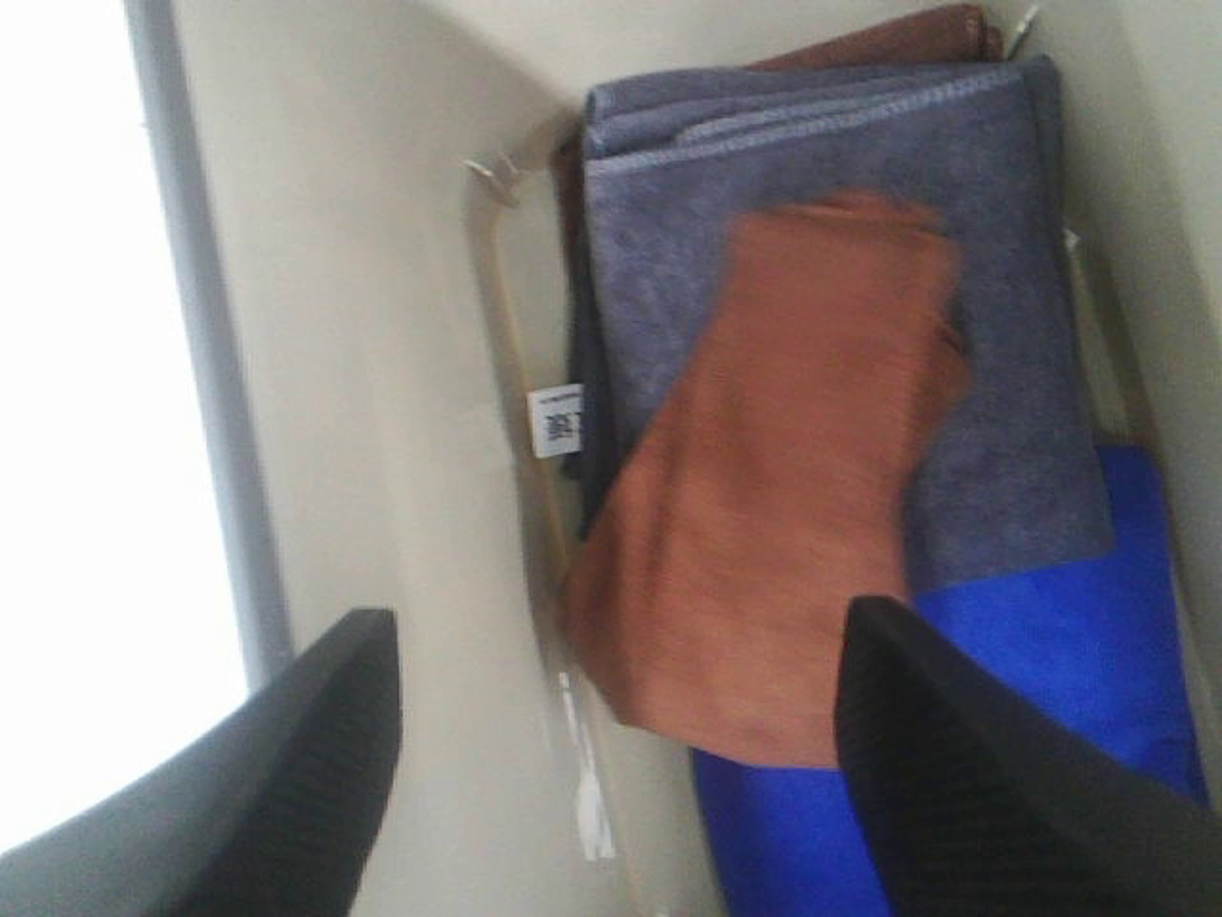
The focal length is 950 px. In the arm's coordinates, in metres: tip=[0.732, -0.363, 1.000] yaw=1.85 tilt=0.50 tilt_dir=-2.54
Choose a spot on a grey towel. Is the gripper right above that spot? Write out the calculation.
Grey towel: pixel (823, 170)
Going straight down, the gripper lands at: (697, 583)
Gap right in the image ~ 0.043 m
Gap up in the image ~ 0.140 m
Image right, in the arm's axes = (cos(yaw), sin(yaw)) = (cos(1.85), sin(1.85)) = (-0.276, 0.961)
Image up, in the arm's axes = (-sin(yaw), cos(yaw)) = (-0.961, -0.276)
Move = gap right * image right + gap up * image up = 0.043 * (-0.276, 0.961) + 0.140 * (-0.961, -0.276) = (-0.146, 0.003) m
New position = tip + move = (0.732, -0.363) + (-0.146, 0.003) = (0.586, -0.360) m
Length of the move = sqrt((-0.146)**2 + 0.003**2) = 0.146 m
Lined up (within 0.02 m)? 0.146 >= 0.02, so no
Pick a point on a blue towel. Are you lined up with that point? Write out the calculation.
Blue towel: pixel (1085, 650)
Going straight down, the gripper lands at: (697, 583)
Gap right in the image ~ 0.118 m
Gap up in the image ~ -0.018 m
Image right, in the arm's axes = (cos(yaw), sin(yaw)) = (cos(1.85), sin(1.85)) = (-0.276, 0.961)
Image up, in the arm's axes = (-sin(yaw), cos(yaw)) = (-0.961, -0.276)
Move = gap right * image right + gap up * image up = 0.118 * (-0.276, 0.961) + (-0.018) * (-0.961, -0.276) = (-0.015, 0.118) m
New position = tip + move = (0.732, -0.363) + (-0.015, 0.118) = (0.717, -0.245) m
Length of the move = sqrt((-0.015)**2 + 0.118**2) = 0.119 m
Lined up (within 0.02 m)? 0.119 >= 0.02, so no
